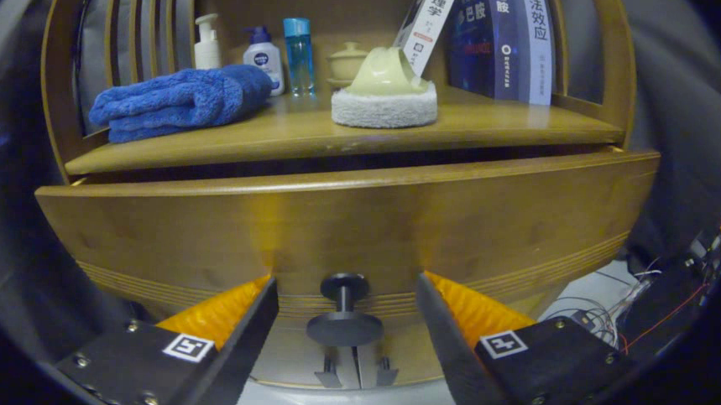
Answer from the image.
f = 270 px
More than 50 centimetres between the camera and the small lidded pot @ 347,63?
No
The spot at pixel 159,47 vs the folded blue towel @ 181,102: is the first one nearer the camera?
No
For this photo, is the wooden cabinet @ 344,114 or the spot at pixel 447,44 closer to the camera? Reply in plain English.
Of the wooden cabinet @ 344,114 and the spot at pixel 447,44, nearest the camera position is the wooden cabinet @ 344,114.
